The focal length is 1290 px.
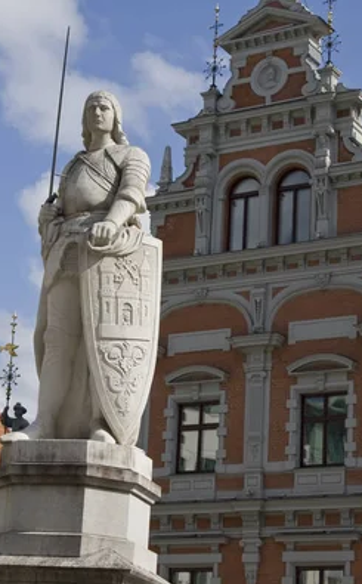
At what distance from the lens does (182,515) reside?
2187cm

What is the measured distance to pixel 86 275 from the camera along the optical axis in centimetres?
732

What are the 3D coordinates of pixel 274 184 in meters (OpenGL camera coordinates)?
(1.65, 1.91, -22.82)

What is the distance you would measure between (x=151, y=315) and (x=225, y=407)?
14837 mm

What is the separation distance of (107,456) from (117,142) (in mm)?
2039

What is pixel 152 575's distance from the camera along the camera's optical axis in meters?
6.97

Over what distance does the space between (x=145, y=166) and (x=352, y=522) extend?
13.8m

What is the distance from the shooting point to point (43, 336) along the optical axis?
7.47m

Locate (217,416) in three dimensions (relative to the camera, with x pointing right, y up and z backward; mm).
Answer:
(634, -2128, -22231)

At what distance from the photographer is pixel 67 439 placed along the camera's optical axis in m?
7.06

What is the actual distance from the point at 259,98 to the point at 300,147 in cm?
145

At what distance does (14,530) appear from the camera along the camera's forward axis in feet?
22.6

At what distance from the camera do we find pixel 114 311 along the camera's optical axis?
732cm

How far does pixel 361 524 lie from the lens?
20443 mm

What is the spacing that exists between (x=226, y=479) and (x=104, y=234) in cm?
1495

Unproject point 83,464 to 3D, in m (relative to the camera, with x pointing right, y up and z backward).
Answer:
(-0.52, -0.92, -6.88)

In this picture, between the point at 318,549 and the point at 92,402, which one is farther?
the point at 318,549

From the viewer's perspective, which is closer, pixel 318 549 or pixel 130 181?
pixel 130 181

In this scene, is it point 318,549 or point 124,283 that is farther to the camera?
point 318,549

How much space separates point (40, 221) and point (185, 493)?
14.9 meters

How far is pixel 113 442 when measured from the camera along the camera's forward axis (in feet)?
23.1
